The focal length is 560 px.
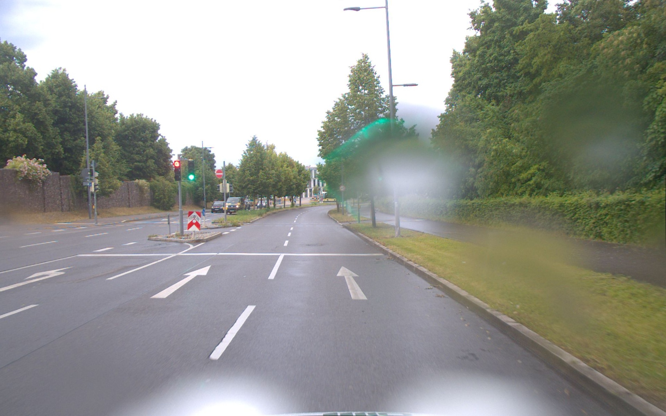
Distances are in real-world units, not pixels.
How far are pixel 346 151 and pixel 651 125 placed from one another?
53.5 ft

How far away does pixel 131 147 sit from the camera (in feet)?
245

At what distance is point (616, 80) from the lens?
831 inches

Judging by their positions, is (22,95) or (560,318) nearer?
(560,318)

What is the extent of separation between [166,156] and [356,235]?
5913 centimetres

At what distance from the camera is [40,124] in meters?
48.4

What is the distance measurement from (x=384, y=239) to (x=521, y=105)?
13503 millimetres

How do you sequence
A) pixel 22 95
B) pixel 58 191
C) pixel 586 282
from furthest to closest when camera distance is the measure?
pixel 22 95 > pixel 58 191 > pixel 586 282

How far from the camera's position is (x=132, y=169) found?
242ft

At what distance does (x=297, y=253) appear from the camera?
1588 centimetres

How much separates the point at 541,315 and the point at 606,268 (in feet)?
10.1

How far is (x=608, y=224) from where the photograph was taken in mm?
16499

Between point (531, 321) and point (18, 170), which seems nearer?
point (531, 321)

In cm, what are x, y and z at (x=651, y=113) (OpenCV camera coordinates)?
(1057, -293, 1888)

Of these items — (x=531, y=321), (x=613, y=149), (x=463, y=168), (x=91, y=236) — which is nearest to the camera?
(x=531, y=321)

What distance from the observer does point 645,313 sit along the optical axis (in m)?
6.20

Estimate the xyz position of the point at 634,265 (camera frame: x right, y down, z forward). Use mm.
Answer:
(5069, 998, 9582)

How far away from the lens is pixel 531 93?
1220 inches

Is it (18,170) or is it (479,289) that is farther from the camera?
(18,170)

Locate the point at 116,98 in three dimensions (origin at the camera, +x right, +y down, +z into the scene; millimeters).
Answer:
(-28194, -12864, 71133)

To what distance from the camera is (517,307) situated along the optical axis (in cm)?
735

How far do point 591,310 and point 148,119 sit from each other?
252 feet

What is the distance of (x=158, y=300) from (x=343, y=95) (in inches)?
929
